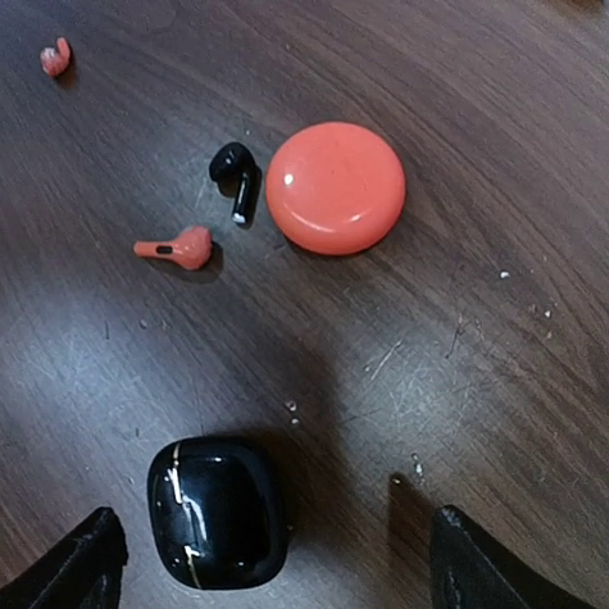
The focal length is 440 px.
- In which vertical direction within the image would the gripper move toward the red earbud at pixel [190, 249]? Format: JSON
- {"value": "up"}
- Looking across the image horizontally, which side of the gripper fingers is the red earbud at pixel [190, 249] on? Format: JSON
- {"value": "left"}
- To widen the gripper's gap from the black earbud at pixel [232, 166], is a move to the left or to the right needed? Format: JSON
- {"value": "right"}
